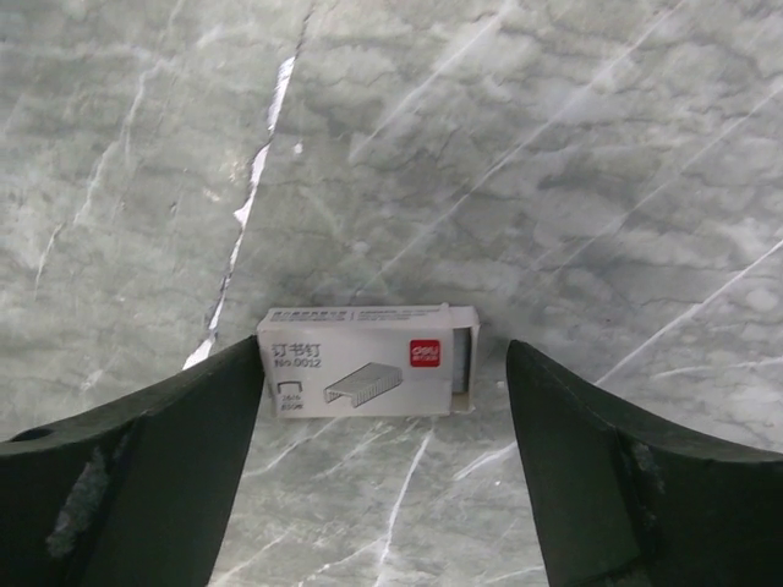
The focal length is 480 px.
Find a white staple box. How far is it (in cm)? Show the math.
Position in the image: (365, 362)
Edges: (261, 364), (475, 359)
Size in the image = √((475 - 261)² + (364 - 359)²) = 214 px
Physical size ≈ 6.1 cm
Distance from the camera = focal length × physical size / size in the image = 480 × 6.1 / 214 = 13.7 cm
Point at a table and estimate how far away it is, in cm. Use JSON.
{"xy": [551, 147], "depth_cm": 12.7}
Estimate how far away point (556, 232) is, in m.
0.137
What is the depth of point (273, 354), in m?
0.134
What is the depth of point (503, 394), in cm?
16.0
